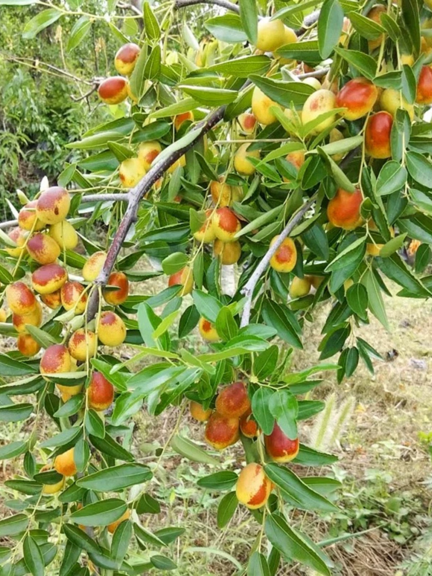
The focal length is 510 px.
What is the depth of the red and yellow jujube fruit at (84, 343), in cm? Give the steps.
Edge pixels: (82, 328), (82, 362)
Actual size ≈ 3.6 cm
Apparent size = 362 - 328 = 34 px
Depth = focal length × actual size / apparent size = 510 × 3.6 / 34 = 54.0 cm
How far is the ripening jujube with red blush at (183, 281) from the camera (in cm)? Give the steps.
Edge pixels: (184, 266), (184, 295)
Actual size ≈ 3.5 cm
Apparent size = 295 - 266 = 29 px
Depth = focal length × actual size / apparent size = 510 × 3.5 / 29 = 61.6 cm
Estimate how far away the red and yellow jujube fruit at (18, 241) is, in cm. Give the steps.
Edge pixels: (17, 226), (15, 257)
Actual size ≈ 3.6 cm
Apparent size = √((17 - 15)² + (257 - 226)²) = 31 px
Depth = focal length × actual size / apparent size = 510 × 3.6 / 31 = 59.2 cm
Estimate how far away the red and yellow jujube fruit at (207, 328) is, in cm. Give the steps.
Edge pixels: (202, 317), (212, 342)
Actual size ≈ 3.2 cm
Apparent size = √((212 - 202)² + (342 - 317)²) = 27 px
Depth = focal length × actual size / apparent size = 510 × 3.2 / 27 = 60.4 cm
